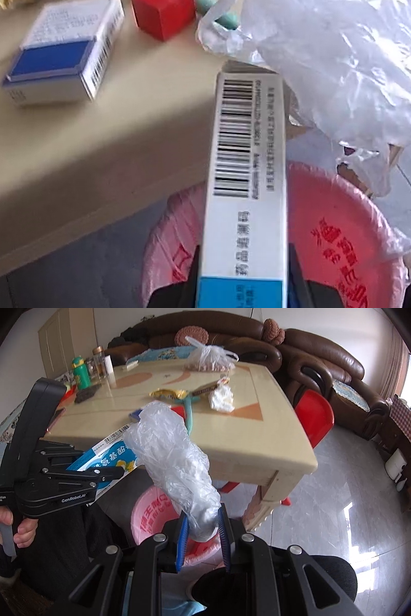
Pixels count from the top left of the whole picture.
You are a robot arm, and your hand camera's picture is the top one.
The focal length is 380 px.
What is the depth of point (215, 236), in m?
0.081
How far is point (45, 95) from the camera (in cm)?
20.0
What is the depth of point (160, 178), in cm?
24.0
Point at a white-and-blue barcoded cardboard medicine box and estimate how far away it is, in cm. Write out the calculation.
Position in the image: (244, 262)
Edges: (196, 289), (286, 291)
Apparent size = sqrt((286 - 196)^2 + (291 - 289)^2) = 90 px
Actual size ≈ 1.9 cm
Depth = focal length * actual size / apparent size = 380 * 1.9 / 90 = 8.0 cm
